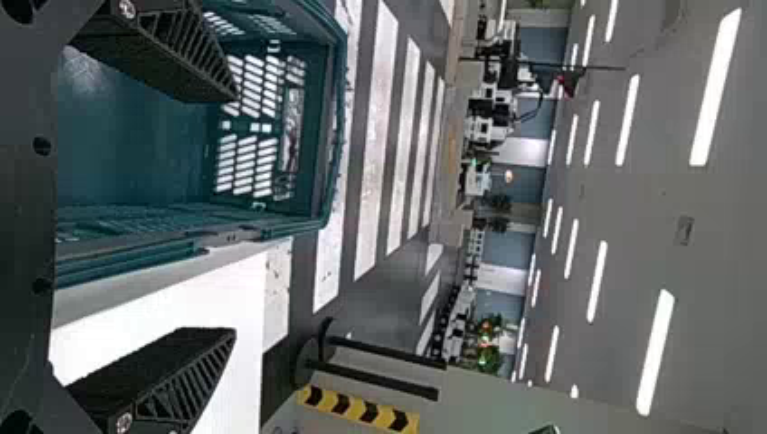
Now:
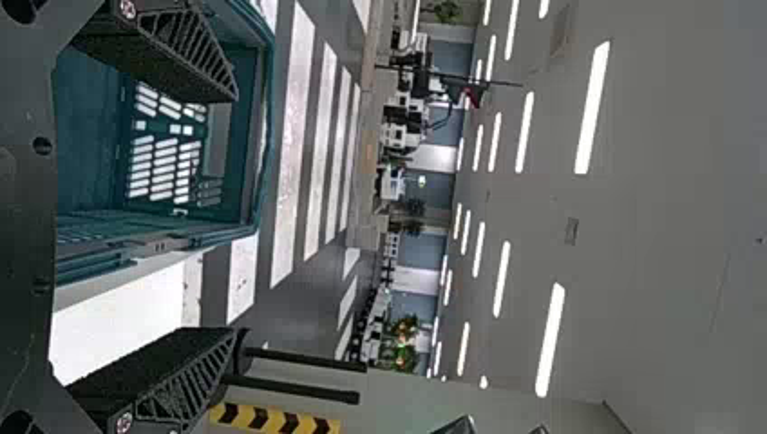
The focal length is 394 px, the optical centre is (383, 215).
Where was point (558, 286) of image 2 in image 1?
[665, 293]
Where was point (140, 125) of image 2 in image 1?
[225, 125]
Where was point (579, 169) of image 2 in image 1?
[696, 160]
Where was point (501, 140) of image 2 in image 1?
[600, 130]
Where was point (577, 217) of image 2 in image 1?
[692, 216]
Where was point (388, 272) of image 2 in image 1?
[471, 269]
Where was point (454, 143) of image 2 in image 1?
[545, 135]
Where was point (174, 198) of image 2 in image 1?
[253, 192]
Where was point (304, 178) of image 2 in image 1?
[387, 174]
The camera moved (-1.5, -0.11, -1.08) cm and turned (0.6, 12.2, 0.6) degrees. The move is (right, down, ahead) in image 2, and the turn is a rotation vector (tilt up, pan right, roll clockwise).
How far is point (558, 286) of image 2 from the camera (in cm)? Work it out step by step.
In image 1: (665, 293)
Lens distortion: small
Without the rotation = (665, 293) rotated by (-0.6, -12.2, -0.6) degrees = (555, 286)
Parallax in x = 555 - 558 = -3 px, too small to triangulate
Depth by eye: about 405.4 cm
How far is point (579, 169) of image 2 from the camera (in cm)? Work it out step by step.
In image 1: (696, 160)
Lens distortion: small
Without the rotation = (696, 160) rotated by (-0.6, -12.2, -0.6) degrees = (577, 168)
Parallax in x = 577 - 579 = -2 px, too small to triangulate
Depth by eye: about 393.7 cm
